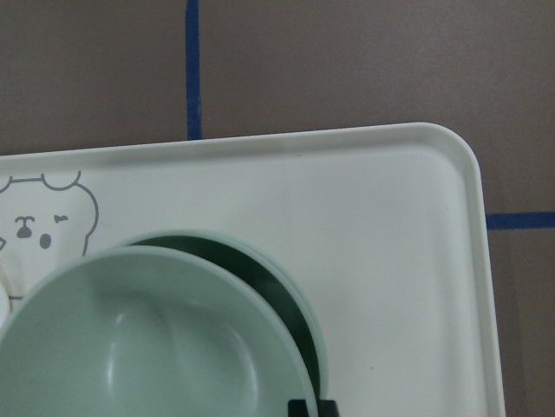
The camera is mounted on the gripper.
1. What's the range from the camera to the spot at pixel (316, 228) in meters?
0.257 m
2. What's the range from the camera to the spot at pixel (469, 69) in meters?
0.259 m
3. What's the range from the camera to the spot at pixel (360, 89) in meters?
0.267 m
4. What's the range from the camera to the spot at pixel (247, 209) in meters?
0.265 m
